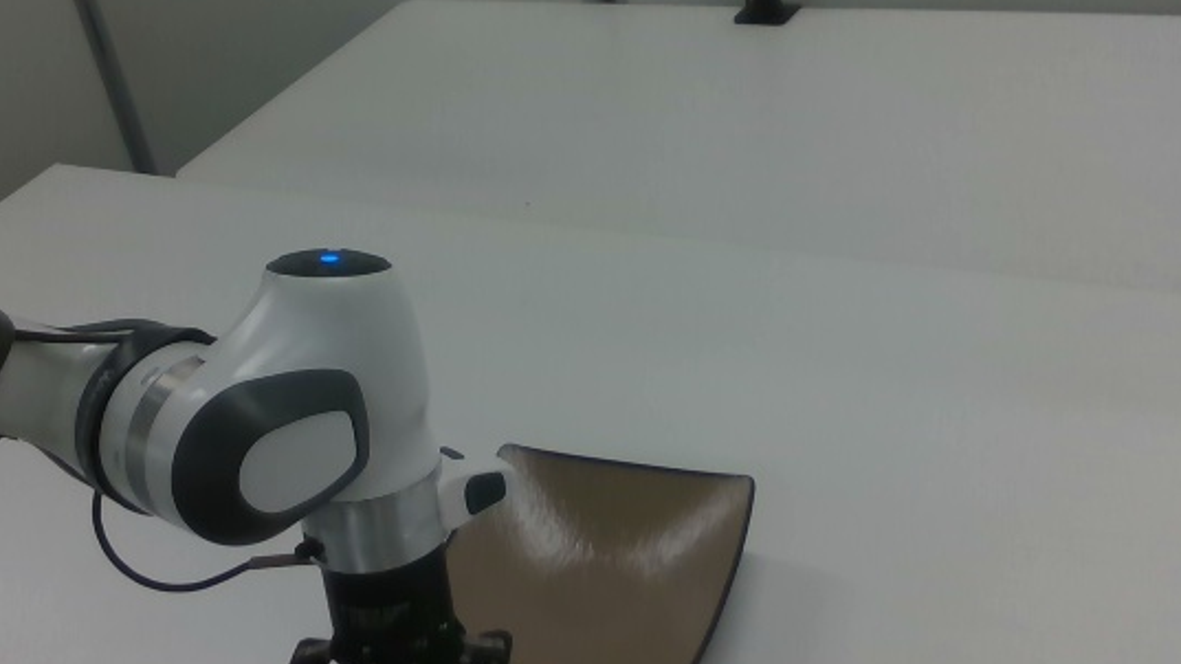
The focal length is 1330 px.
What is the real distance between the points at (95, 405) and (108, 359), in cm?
2.9
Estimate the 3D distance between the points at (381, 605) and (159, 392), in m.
0.190
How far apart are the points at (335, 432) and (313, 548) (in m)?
0.109
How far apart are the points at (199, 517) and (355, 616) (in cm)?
15.2
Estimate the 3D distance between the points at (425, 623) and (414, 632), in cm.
0.8
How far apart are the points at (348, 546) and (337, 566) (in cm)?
1.7
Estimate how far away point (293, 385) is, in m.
0.679
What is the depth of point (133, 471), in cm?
68.0
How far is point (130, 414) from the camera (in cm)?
68.4
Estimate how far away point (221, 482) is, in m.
0.654
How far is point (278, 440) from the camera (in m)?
0.665
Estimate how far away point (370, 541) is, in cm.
74.7
